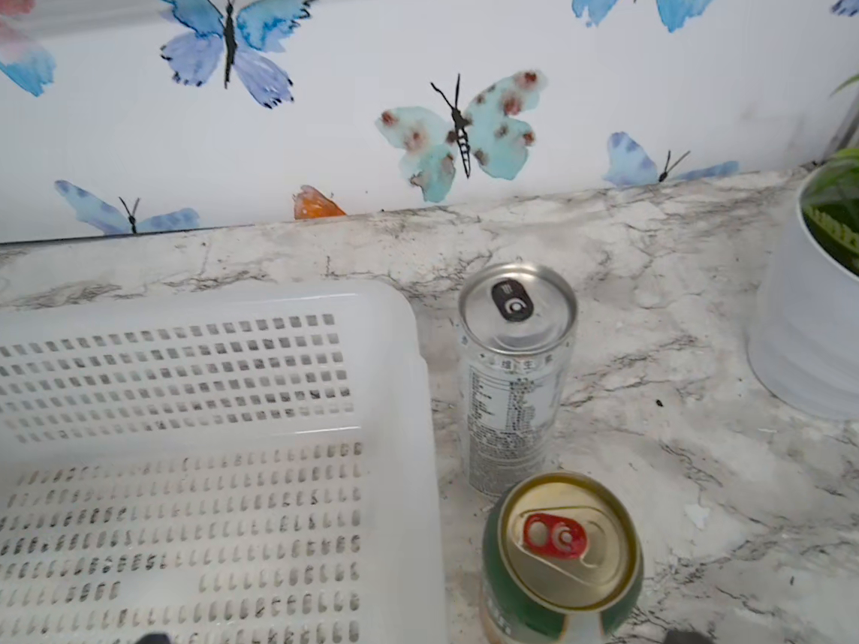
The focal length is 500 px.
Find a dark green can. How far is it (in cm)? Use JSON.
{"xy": [561, 540], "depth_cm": 20.0}
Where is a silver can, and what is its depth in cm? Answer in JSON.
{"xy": [516, 321], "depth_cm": 22.6}
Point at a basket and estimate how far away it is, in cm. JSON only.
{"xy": [45, 484], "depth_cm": 36.1}
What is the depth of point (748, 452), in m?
0.333
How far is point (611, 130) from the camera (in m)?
0.469
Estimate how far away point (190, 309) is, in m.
0.307
